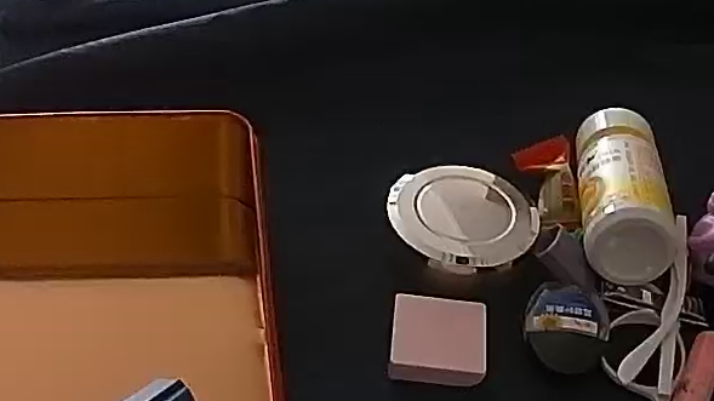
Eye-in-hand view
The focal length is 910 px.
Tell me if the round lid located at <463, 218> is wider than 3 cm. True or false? True.
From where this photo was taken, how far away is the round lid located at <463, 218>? 17.2 in.
